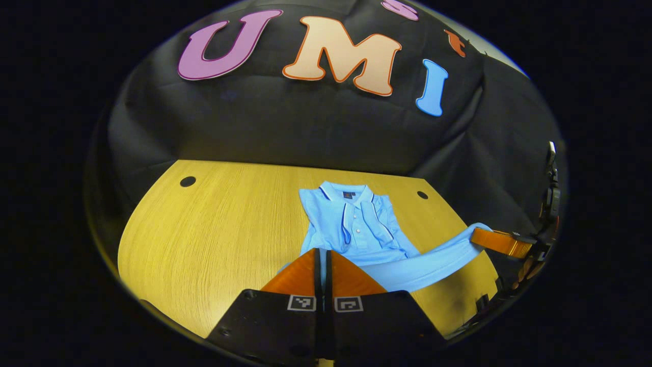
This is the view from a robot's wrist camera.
Input: please estimate depth for point 338,90
Answer in inches.
Output: 15.5 inches, roughly.
Input: Is it point 205,207 or point 206,162 that's farther from the camera?
Output: Farther: point 206,162
Input: For this image, determine the depth of point 326,180. Answer in inches.
Output: 20.0 inches from the camera.
